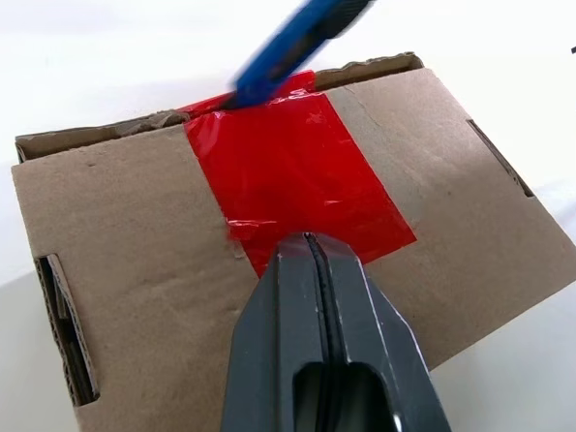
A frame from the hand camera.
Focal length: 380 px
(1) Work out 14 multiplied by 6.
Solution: 14 multiplied by 6 is 84.
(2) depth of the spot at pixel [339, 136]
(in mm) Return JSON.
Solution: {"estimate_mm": 134}
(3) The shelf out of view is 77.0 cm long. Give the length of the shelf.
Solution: 77.0 cm
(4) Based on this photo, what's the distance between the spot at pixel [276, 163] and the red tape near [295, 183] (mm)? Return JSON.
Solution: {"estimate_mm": 9}
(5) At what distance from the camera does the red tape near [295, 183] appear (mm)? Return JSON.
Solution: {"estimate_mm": 121}
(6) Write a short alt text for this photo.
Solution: A dark gripper reaches over a cardboard box with a red patch on it while a blurry blue object hovers above.
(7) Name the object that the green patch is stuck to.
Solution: The patch is red, not green; it's on a cardboard box.
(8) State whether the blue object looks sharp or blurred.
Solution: Blurred
